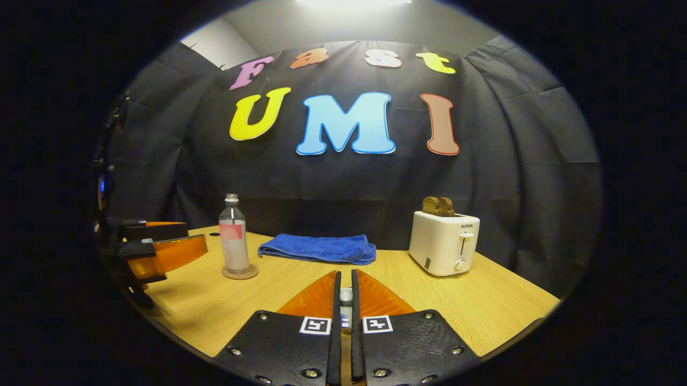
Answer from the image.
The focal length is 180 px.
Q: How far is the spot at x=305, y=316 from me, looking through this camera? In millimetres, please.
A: 73mm
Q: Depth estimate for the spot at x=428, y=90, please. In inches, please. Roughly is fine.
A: 21in
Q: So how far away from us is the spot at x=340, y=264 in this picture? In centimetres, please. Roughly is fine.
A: 44cm
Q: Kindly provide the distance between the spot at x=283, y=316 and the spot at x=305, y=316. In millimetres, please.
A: 15mm
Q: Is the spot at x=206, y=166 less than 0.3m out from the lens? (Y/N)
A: N
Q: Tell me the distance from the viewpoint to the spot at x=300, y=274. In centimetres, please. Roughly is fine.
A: 36cm
